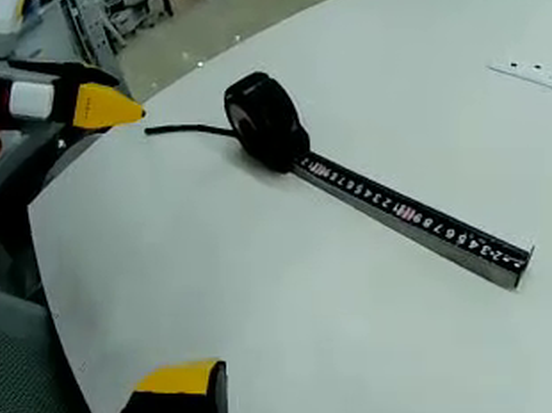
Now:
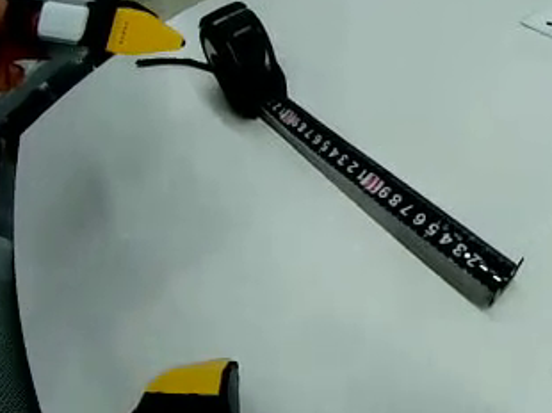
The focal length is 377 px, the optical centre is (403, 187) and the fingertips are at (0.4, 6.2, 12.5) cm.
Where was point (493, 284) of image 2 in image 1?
[515, 269]
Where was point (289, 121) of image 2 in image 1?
[320, 172]
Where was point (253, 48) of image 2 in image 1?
[281, 113]
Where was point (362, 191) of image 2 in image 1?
[400, 220]
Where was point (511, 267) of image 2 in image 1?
[526, 255]
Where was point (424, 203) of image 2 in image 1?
[451, 221]
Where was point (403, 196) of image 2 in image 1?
[433, 219]
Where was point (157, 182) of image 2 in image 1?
[196, 236]
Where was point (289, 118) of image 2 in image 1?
[319, 170]
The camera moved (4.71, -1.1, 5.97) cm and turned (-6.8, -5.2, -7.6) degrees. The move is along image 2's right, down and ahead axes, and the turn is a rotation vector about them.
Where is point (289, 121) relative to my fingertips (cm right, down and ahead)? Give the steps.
In image 1: (320, 172)
Lens distortion: small
With the camera's turn undone = (320, 172) rotated by (6.8, 5.2, 7.6) degrees = (360, 119)
Shift in x = 360 − 289 = 71 px
Pixels from centre = 360 − 403 = -43 px
Depth = (focal length × move right − pixels from centre × move ahead) / shift = (377 × 4.71 − (-43) × 5.97) / 71 = (1775.67 − (-256.71)) / 71 = 2032.38 / 71 = 28.6 cm
Right of the camera ≈ -9.1 cm
Down from the camera ≈ -5.2 cm
Offset = (right, down, depth) − fingertips = (-9.1, -5.2, 28.6) − (0.4, 6.2, 12.5) = (-9.5, -11.4, 16.1) cm
Would the fingertips close on that exact spot? no
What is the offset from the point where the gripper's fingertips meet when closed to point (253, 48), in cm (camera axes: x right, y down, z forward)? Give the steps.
In image 1: (281, 113)
Lens distortion: too large to triangulate
Estimated depth ≈ 26.3 cm
Right of the camera ≈ -11.7 cm
Down from the camera ≈ -10.8 cm
Offset = (right, down, depth) − fingertips = (-11.7, -10.8, 26.3) − (0.4, 6.2, 12.5) = (-12.1, -17.0, 13.8) cm
Would the fingertips close on that exact spot? no
